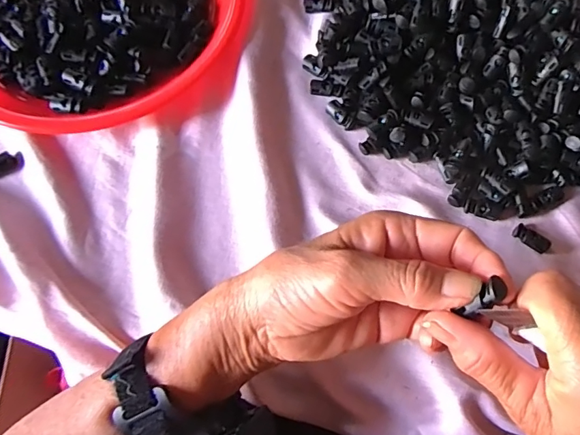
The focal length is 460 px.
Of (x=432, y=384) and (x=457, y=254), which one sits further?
(x=432, y=384)

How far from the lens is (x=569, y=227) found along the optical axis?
33.3cm

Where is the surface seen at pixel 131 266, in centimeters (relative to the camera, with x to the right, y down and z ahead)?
(-11.5, 3.6, 35.8)

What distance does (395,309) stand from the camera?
25.1 centimetres

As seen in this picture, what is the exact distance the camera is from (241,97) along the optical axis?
384 millimetres

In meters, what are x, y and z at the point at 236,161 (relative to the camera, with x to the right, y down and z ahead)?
(-0.041, -0.044, 0.372)

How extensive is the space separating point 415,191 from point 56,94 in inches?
11.52

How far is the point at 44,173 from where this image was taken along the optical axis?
1.243 ft

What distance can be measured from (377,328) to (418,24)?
0.25 meters

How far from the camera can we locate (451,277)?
204 mm

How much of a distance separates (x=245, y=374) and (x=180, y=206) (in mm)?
150

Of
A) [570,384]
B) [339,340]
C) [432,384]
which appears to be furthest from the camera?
[432,384]

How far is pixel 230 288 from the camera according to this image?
0.817ft

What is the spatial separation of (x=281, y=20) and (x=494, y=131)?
0.21 meters

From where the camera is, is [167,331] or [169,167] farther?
[169,167]

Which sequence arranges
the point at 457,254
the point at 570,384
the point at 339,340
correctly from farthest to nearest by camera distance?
the point at 339,340 > the point at 457,254 > the point at 570,384

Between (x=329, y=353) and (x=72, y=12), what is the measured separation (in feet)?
1.15

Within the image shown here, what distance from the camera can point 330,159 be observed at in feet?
1.22

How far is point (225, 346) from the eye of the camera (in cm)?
25.2

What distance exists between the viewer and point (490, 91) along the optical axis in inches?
14.13

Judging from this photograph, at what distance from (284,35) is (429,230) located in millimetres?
255

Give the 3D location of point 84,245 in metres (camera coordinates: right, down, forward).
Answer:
(-0.149, 0.020, 0.361)

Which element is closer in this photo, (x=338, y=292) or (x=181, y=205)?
(x=338, y=292)
